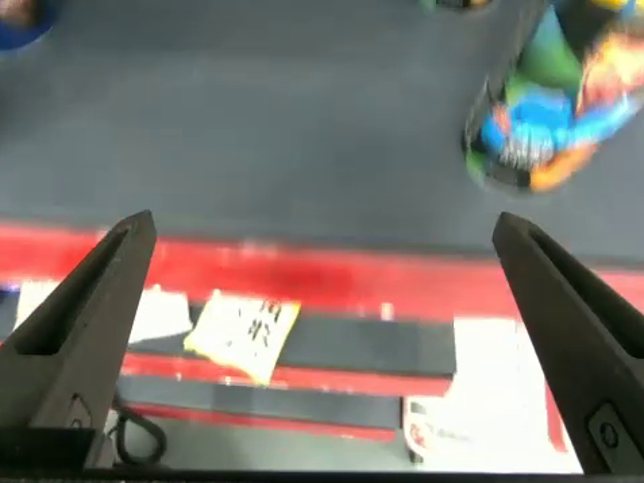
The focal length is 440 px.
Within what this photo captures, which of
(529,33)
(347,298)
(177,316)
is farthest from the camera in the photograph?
(177,316)

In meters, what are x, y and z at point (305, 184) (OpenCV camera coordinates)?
(-0.010, -0.033, 0.254)

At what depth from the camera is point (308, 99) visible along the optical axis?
286mm

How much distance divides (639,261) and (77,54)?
369mm

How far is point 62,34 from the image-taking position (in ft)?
1.01

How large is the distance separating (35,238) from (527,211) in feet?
0.91

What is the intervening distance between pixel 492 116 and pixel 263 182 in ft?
0.41

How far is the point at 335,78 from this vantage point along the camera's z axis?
296 millimetres

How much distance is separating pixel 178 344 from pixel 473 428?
2.593ft

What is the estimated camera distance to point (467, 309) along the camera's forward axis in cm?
27.1

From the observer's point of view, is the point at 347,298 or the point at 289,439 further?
the point at 289,439

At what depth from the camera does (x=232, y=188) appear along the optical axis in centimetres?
25.0

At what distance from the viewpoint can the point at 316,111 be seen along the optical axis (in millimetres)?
281

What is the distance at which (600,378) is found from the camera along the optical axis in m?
0.08

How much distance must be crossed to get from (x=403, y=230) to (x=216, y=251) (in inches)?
4.02

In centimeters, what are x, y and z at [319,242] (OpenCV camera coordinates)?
(-0.2, 0.0, 23.8)

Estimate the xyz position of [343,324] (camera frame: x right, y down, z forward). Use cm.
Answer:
(2.9, 12.0, 64.6)

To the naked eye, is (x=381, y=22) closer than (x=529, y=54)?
No

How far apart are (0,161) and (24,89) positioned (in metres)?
0.06

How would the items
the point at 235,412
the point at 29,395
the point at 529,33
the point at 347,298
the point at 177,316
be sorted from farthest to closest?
the point at 235,412, the point at 177,316, the point at 347,298, the point at 529,33, the point at 29,395

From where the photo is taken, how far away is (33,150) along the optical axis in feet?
0.84

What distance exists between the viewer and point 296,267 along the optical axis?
9.77 inches

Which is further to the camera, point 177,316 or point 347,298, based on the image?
point 177,316
